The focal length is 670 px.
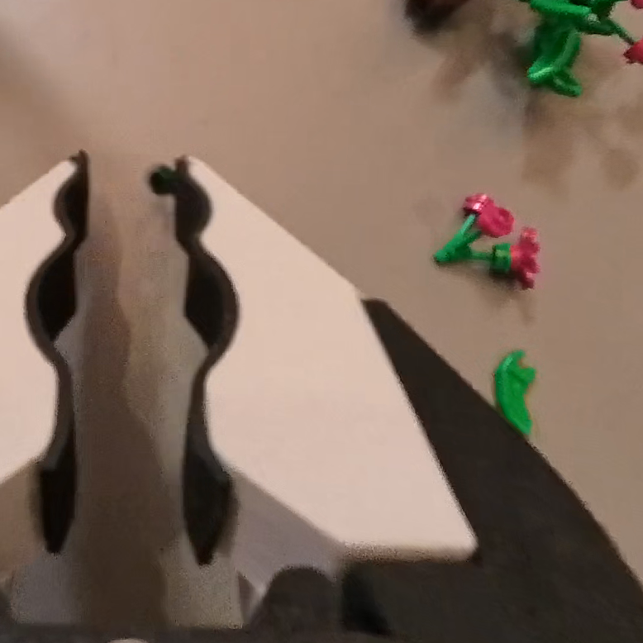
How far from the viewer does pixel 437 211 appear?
0.604ft

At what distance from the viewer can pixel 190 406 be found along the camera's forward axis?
16.3 centimetres

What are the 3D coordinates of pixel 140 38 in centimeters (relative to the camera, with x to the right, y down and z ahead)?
(-4.8, -7.6, 16.5)

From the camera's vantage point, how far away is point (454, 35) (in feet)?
0.62

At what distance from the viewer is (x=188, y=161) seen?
13.0cm

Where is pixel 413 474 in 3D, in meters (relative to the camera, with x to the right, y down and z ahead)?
(0.008, 0.015, 0.078)

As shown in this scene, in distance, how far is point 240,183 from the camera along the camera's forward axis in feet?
0.56

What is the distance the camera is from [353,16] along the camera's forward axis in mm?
182

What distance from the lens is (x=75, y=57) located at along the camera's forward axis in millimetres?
160

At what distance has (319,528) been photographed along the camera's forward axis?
0.07 m

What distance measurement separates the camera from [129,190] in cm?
16.2
